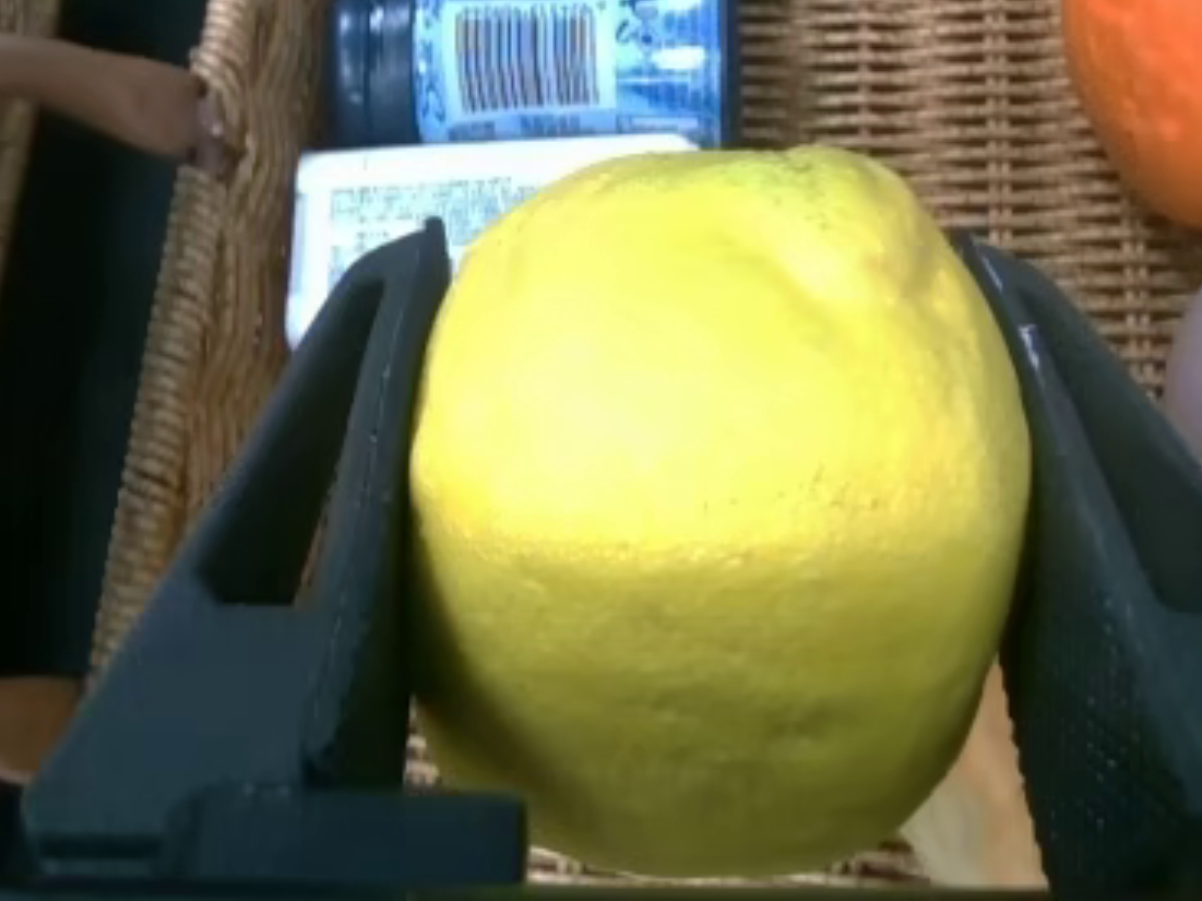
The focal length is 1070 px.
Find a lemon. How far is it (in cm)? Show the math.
Position in the image: (722, 443)
Edge pixels: (417, 511), (1023, 511)
Size in the image = 1023 − 417 = 606 px
Physical size ≈ 5.4 cm
Depth = focal length × physical size ÷ size in the image = 1070 × 5.4 ÷ 606 = 9.5 cm
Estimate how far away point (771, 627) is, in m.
0.089
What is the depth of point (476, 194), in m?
0.199
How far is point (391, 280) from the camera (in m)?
0.117
